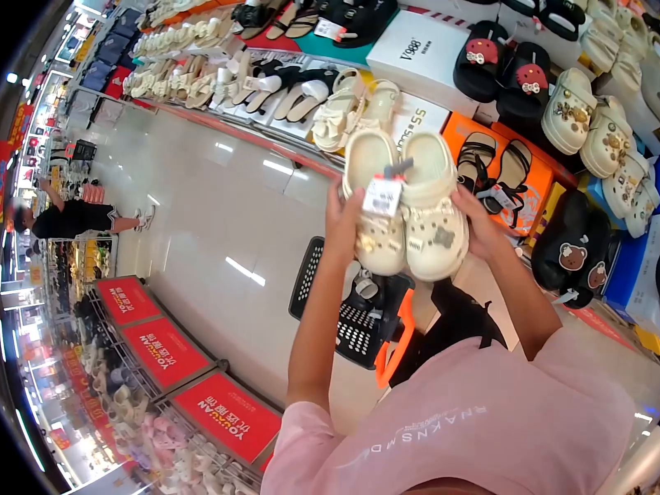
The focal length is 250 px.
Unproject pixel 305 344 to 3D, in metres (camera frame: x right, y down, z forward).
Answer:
(-0.042, 0.158, 0.393)

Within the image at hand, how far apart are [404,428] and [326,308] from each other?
0.217m

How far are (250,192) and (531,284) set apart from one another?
1991 millimetres

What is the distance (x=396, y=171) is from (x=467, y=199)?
11.5 cm

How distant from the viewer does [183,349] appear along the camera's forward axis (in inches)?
68.59

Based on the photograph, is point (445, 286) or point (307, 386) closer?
point (307, 386)

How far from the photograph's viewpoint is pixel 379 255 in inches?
15.83

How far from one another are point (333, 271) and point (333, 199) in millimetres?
119

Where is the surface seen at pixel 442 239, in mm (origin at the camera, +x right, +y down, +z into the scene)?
(158, -12, 333)

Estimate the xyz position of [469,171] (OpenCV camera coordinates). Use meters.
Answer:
(0.347, -0.192, 0.546)

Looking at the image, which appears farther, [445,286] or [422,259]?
[445,286]

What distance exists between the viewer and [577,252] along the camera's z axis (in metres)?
0.358

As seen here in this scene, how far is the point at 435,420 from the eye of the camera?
22.0 centimetres

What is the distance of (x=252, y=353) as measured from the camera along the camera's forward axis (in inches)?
73.92

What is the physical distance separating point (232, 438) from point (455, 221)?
1.775 metres

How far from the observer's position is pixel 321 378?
15.28 inches

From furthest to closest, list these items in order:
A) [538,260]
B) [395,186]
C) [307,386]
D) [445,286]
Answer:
[445,286]
[538,260]
[307,386]
[395,186]

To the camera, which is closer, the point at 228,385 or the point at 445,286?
the point at 445,286

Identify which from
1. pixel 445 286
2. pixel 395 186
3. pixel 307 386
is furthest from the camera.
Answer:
pixel 445 286

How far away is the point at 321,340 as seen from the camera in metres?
0.394

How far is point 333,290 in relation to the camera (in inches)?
15.47

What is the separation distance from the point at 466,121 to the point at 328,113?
0.361m

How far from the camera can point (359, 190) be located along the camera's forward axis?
354mm
